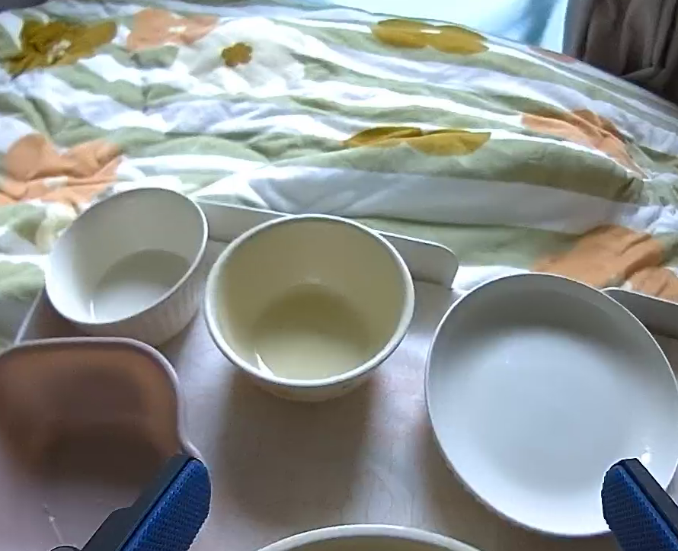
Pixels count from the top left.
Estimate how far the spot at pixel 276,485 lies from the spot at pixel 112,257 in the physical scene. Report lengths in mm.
202 mm
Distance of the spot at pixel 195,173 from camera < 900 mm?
Yes
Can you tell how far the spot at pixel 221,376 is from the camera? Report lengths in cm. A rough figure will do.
28 cm
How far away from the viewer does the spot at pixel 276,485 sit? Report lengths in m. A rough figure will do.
0.24 m
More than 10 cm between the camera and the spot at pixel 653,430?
Yes
